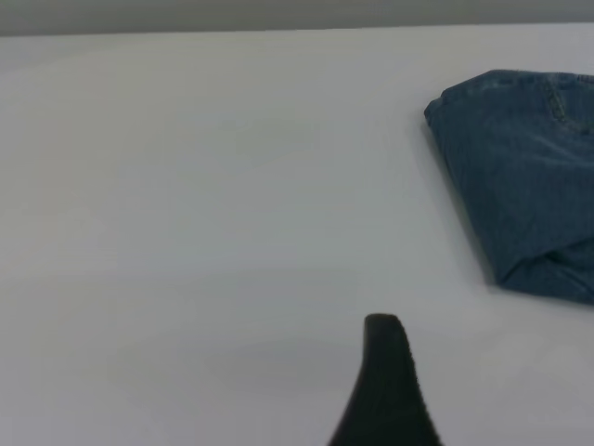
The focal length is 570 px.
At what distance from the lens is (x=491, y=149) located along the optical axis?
564mm

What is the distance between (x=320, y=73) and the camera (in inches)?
25.63

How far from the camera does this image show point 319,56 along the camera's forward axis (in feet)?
2.195

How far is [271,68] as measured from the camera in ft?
2.150

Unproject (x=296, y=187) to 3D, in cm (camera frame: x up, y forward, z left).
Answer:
(4.2, 55.1, 0.6)

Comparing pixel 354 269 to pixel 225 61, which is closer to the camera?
pixel 354 269

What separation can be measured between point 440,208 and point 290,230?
144 mm

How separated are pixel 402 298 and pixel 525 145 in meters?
0.214

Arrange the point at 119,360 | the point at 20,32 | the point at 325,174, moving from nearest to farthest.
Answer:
the point at 119,360, the point at 325,174, the point at 20,32

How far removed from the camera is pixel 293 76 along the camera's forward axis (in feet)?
2.125

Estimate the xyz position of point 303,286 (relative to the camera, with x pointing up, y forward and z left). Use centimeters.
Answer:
(-4.9, 48.5, -0.1)

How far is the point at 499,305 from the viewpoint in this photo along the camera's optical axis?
48.2 cm

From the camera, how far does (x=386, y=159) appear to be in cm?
57.6

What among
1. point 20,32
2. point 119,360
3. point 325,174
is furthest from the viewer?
point 20,32

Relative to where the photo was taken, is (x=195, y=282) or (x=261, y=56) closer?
(x=195, y=282)

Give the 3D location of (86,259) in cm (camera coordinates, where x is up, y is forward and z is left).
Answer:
(-2.6, 50.1, 18.9)

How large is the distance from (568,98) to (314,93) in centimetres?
26.6

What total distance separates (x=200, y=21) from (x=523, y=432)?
0.592 m

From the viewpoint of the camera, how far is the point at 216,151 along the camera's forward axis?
1.896 feet

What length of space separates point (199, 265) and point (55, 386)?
145 mm

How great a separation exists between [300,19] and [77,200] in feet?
1.230

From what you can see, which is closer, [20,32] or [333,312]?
[333,312]

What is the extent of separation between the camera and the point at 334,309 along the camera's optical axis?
0.474 meters
